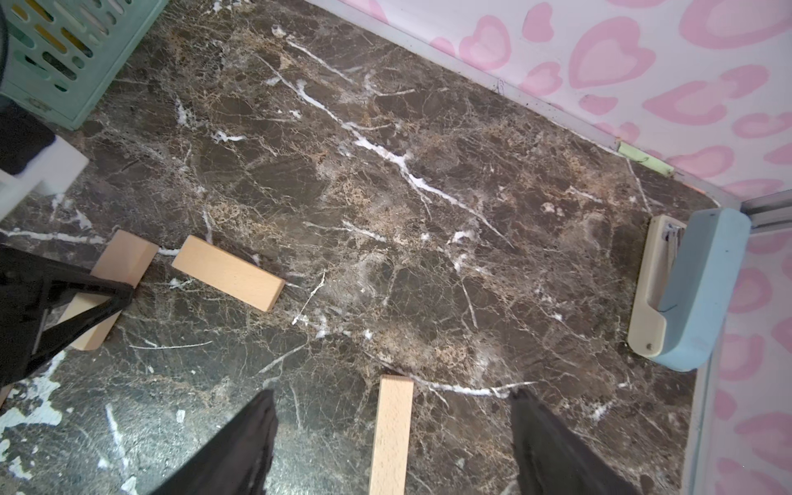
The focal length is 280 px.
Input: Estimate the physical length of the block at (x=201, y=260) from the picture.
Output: 9.2 cm
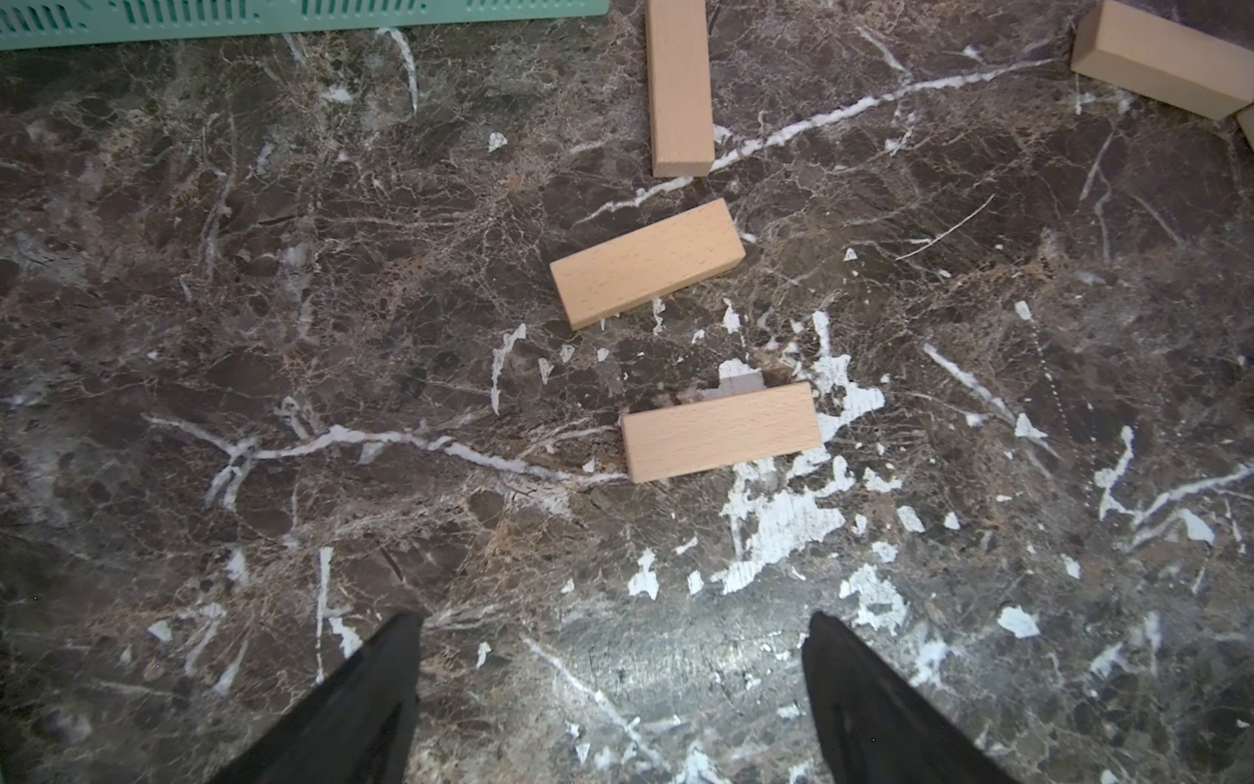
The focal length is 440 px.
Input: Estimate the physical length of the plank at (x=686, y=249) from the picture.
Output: 8.9 cm
